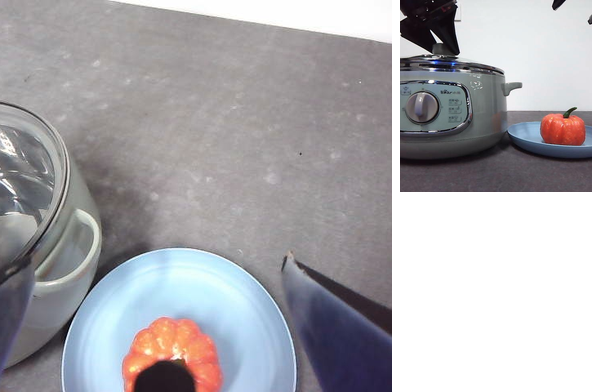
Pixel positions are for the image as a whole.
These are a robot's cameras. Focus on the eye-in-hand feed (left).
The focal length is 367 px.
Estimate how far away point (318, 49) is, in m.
0.593
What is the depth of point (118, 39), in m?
0.667
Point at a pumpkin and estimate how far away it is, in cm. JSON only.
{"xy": [172, 352], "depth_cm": 28.6}
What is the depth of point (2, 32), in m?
0.725
